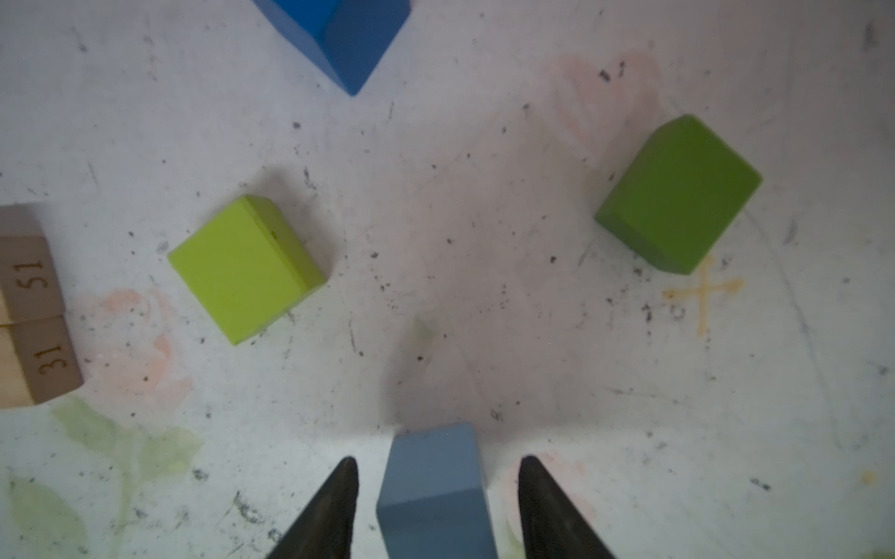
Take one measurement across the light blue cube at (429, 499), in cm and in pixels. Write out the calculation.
True span ~ 3.0 cm
Edges: (376, 509), (484, 490)
Apparent span = sqrt((484 - 376)**2 + (509 - 490)**2) = 110 px
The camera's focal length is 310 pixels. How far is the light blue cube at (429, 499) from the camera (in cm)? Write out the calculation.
Depth = focal length * true span / apparent span = 310 * 3.0 / 110 = 8.5 cm
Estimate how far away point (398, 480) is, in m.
0.093
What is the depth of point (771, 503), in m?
0.118
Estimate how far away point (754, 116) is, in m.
0.096
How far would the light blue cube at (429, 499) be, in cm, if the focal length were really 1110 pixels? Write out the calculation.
Depth = focal length * true span / apparent span = 1110 * 3.0 / 110 = 30.3 cm
